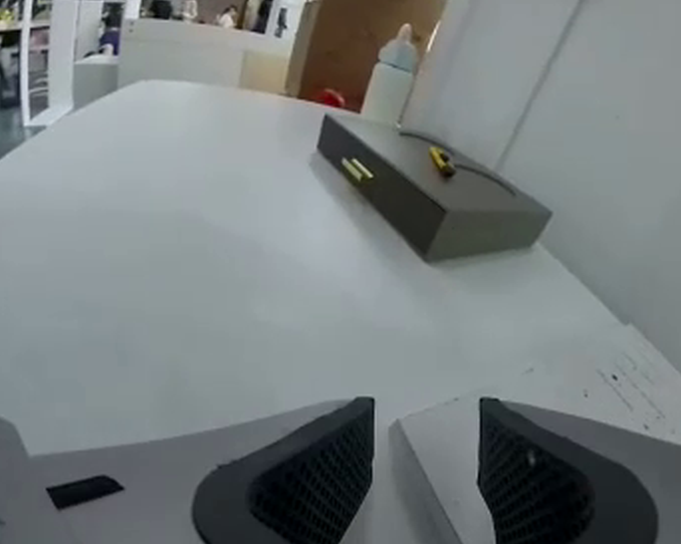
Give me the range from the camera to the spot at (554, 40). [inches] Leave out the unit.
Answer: 13.9
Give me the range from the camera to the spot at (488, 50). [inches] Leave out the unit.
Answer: 19.6
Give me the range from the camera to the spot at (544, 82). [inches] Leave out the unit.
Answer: 15.4
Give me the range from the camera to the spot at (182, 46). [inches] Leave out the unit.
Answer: 50.6
